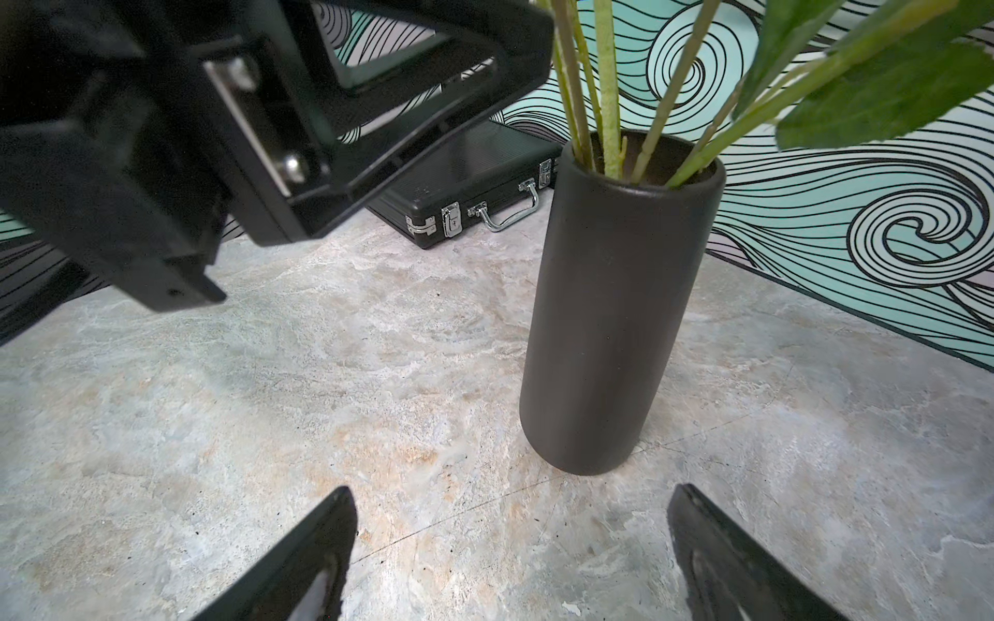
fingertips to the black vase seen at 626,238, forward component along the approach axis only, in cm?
9

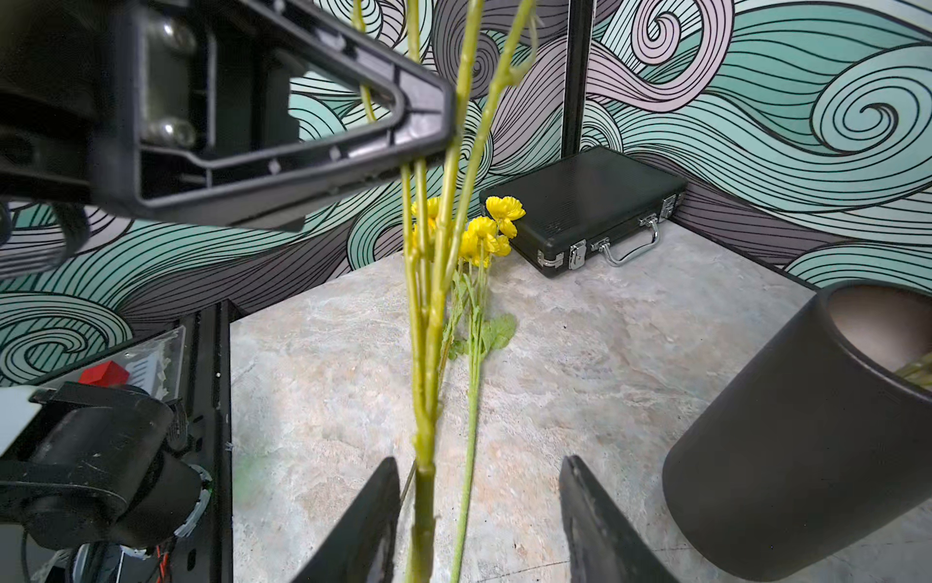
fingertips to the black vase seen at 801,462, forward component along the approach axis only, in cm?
6

